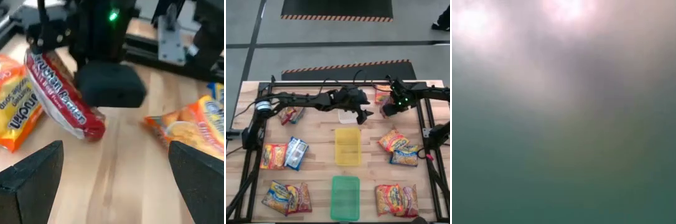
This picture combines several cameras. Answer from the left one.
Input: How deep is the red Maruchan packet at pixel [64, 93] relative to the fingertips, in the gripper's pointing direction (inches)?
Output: 4.0
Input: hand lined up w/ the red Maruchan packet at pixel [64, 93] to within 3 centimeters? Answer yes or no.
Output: No.
